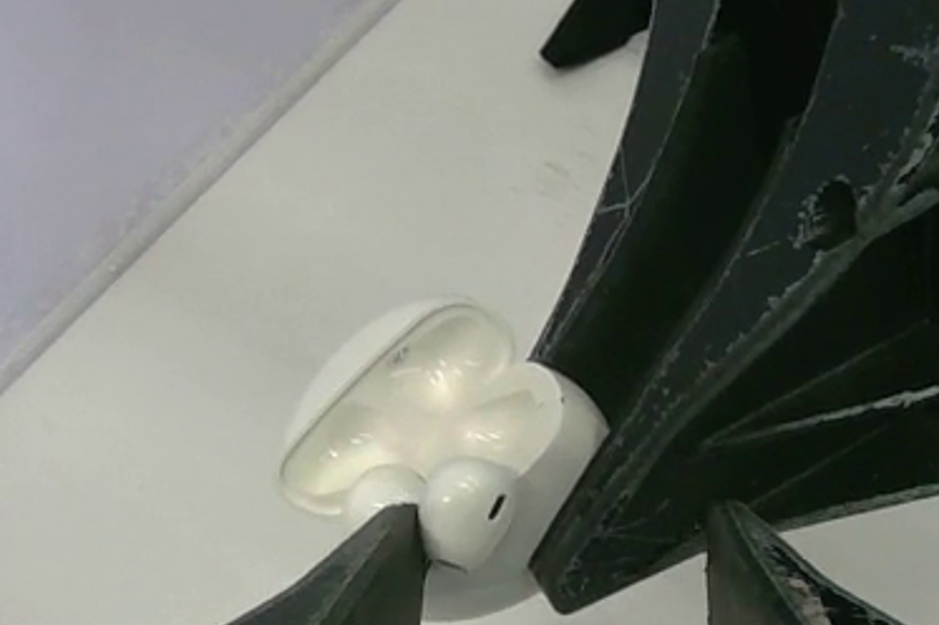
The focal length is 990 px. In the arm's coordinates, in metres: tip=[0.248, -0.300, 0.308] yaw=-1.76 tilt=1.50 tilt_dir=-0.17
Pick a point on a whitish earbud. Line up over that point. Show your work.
Whitish earbud: at (469, 500)
Spot straight below the gripper: (573, 544)
Gap right in the picture ≈ -0.013 m
Gap up in the picture ≈ 0.003 m
Picture right, in the arm's axes = (cos(yaw), sin(yaw)) = (cos(-1.76), sin(-1.76)) = (-0.188, -0.982)
Picture up, in the arm's axes = (-sin(yaw), cos(yaw)) = (0.982, -0.188)
Move = gap right × picture right + gap up × picture up = -0.013 × (-0.188, -0.982) + 0.003 × (0.982, -0.188) = (0.005, 0.012) m
Target = tip + move = (0.248, -0.300) + (0.005, 0.012) = (0.253, -0.288) m
Length of the move = √(0.005² + 0.012²) = 0.013 m
Lined up already (within 0.02 m)? 0.013 < 0.02, so yes
